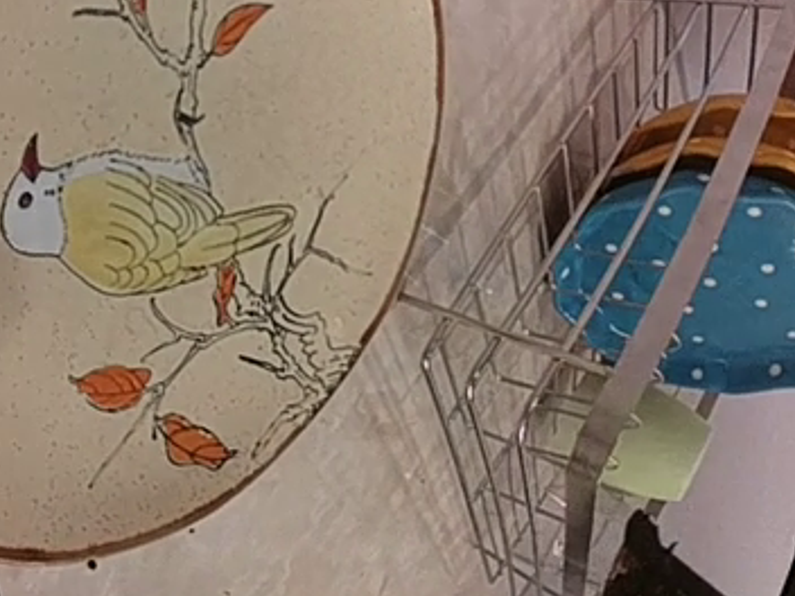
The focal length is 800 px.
From the blue dotted plate at (782, 308), the jaws are off to the left as seen in the photo.
The correct sideways move for the gripper to avoid the rack at (511, 373) is to the left.
